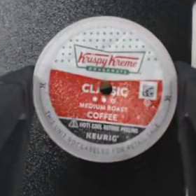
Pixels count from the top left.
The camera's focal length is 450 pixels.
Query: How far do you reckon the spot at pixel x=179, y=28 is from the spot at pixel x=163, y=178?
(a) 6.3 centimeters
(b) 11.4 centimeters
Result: (a) 6.3 centimeters
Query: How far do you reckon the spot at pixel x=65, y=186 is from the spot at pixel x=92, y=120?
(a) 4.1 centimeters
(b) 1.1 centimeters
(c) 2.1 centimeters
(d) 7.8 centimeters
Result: (d) 7.8 centimeters
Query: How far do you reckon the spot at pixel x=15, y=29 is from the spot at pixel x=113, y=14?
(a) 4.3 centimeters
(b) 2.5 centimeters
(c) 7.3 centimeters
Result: (a) 4.3 centimeters
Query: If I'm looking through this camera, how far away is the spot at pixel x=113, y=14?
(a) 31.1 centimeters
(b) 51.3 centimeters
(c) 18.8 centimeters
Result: (c) 18.8 centimeters
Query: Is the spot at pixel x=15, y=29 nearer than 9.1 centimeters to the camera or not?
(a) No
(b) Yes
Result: (a) No
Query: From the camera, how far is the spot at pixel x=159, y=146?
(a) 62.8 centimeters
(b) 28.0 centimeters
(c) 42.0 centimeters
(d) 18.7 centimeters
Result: (d) 18.7 centimeters
